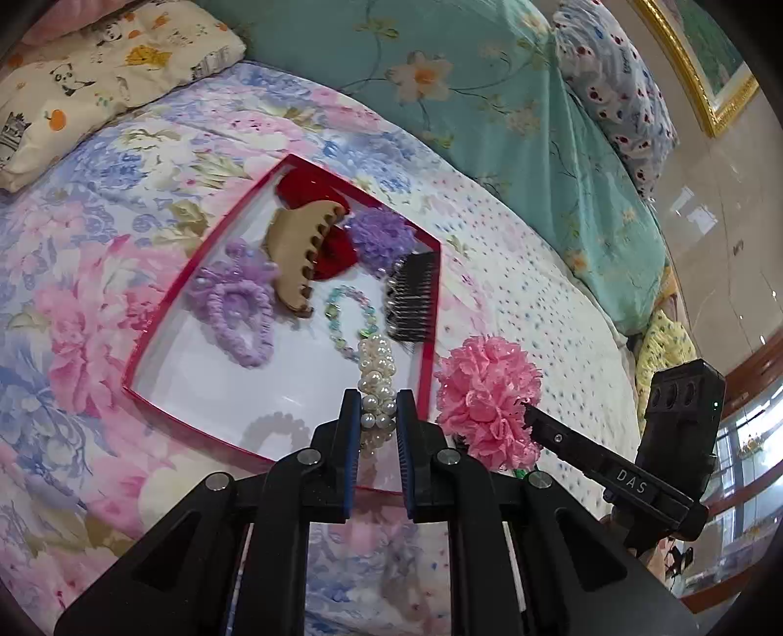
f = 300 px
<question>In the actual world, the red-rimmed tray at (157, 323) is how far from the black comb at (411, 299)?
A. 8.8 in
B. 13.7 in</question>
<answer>A.</answer>
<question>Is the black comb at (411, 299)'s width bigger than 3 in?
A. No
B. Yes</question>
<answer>A.</answer>
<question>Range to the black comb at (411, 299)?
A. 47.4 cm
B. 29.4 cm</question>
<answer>B.</answer>
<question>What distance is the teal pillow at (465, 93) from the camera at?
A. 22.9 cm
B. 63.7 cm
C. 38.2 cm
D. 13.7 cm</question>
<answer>C.</answer>
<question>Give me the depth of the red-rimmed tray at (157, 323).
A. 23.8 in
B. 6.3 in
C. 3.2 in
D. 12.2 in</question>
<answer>B.</answer>
